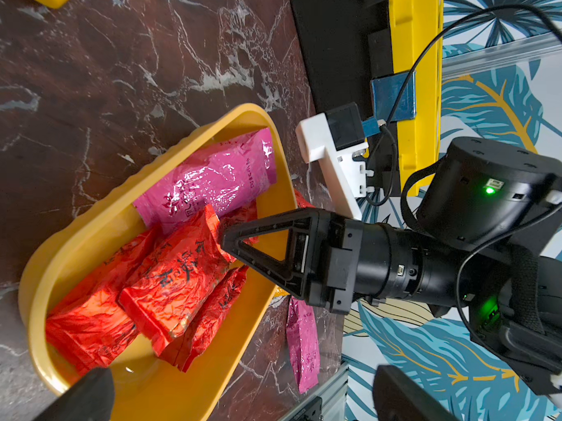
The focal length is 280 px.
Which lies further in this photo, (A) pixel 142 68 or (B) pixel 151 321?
(A) pixel 142 68

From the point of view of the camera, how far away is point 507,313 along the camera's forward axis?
20.7 centimetres

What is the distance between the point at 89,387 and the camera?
0.073 m

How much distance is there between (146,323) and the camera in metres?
0.171

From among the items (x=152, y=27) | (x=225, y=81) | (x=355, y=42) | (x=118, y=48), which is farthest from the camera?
(x=355, y=42)

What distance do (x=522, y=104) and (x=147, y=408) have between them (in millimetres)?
886

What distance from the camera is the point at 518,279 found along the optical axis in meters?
0.208

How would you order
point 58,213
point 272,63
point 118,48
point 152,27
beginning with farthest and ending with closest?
point 272,63, point 152,27, point 118,48, point 58,213

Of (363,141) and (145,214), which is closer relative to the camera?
(145,214)

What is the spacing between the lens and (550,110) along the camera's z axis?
68.1 centimetres

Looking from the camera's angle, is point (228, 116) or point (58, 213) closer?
point (58, 213)

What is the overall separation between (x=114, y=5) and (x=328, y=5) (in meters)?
0.308

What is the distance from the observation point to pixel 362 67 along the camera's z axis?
43.6 centimetres

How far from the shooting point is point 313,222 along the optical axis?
0.695ft

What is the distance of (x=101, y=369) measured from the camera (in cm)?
8.1

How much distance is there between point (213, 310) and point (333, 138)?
158 millimetres

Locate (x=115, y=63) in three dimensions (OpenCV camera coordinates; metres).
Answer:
(-0.124, -0.103, 0.194)

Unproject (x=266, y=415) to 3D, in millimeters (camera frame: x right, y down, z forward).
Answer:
(-23, 285, 400)

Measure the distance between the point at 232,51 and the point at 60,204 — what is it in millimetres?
239

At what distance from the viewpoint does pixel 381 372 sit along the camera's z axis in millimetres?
95

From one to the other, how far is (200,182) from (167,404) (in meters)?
0.163

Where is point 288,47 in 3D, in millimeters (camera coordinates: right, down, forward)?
(8, -228, 427)

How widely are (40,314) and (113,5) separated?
20.5 cm
